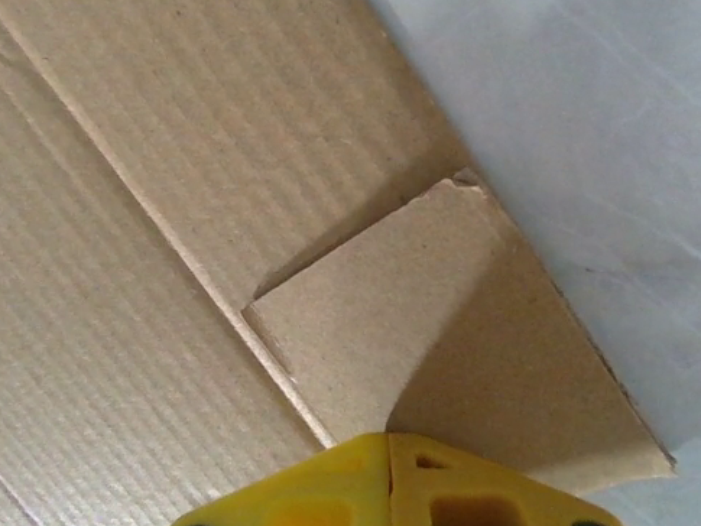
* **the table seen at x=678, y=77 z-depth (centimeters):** 6.5
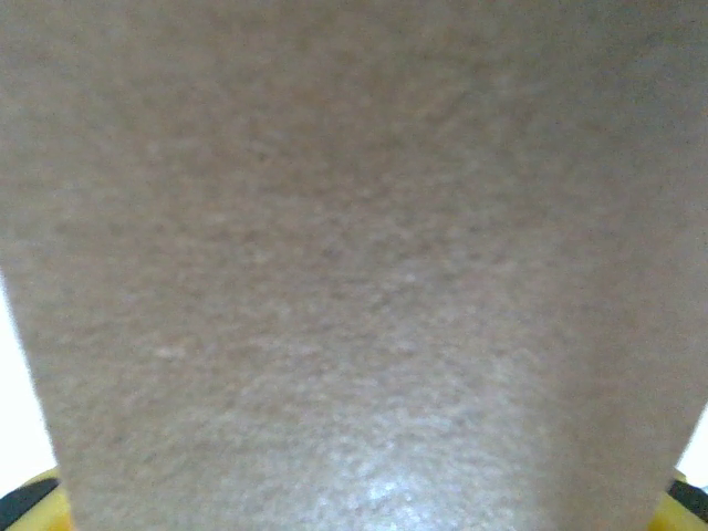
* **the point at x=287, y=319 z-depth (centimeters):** 4.2
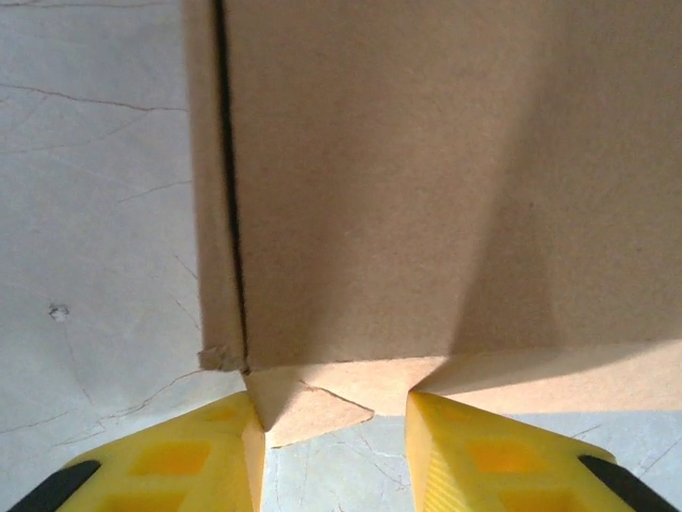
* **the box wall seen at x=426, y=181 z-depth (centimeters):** 7.4
